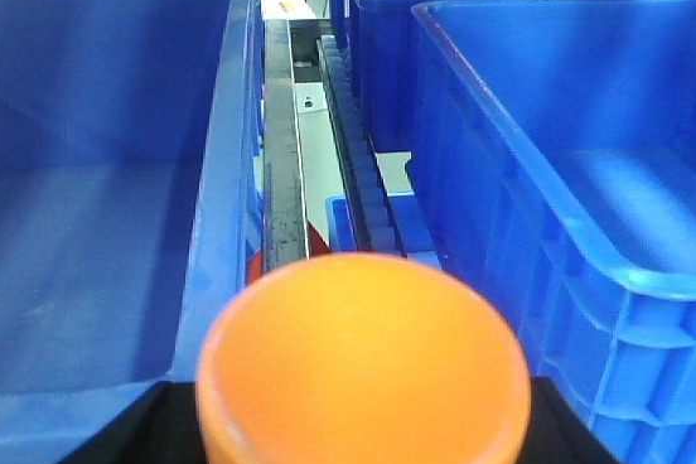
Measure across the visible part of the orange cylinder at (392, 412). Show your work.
Physical size: about 4.5 cm
Endpoints: (198, 412), (530, 412)
Size in the image = 530 - 198 = 332 px
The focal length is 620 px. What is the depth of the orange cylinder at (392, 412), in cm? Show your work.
Distance from the camera = focal length * physical size / size in the image = 620 * 4.5 / 332 = 8.4 cm
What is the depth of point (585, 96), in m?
0.607
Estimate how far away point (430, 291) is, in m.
0.096
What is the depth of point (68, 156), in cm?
57.0
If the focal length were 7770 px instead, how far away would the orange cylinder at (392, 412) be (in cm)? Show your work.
Distance from the camera = focal length * physical size / size in the image = 7770 * 4.5 / 332 = 105.3 cm
